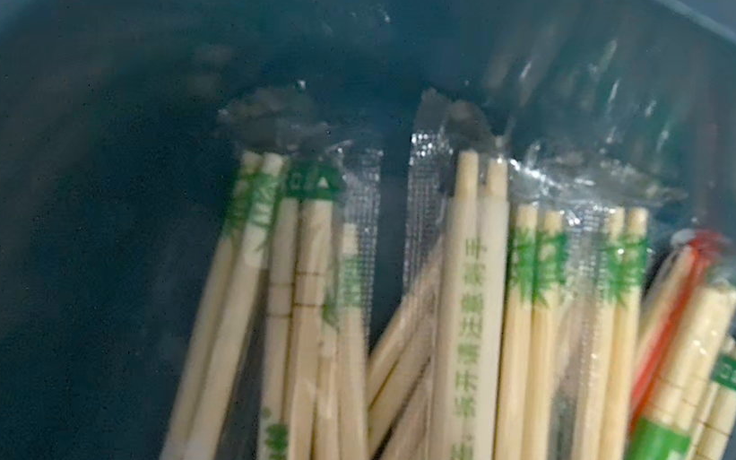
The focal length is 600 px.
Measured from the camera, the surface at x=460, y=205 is 11 cm away.
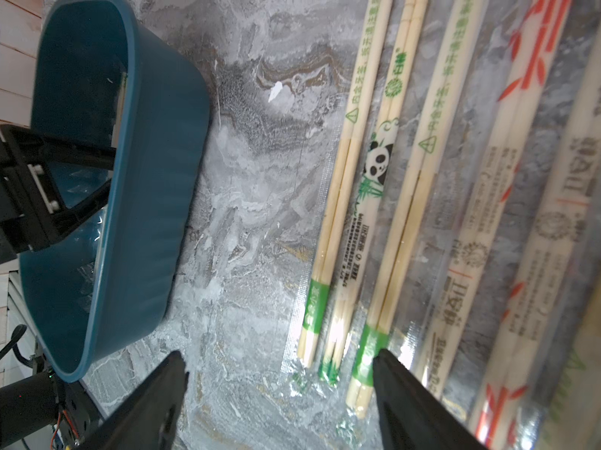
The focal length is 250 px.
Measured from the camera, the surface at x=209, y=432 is 19 cm away.
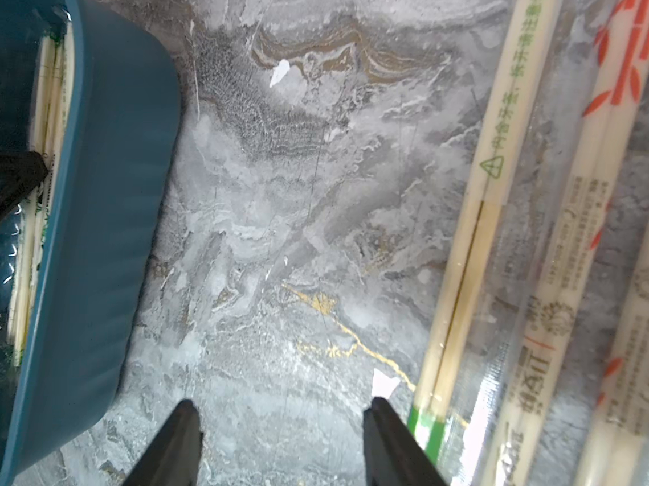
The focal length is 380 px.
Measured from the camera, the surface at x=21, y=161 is 19 cm away.
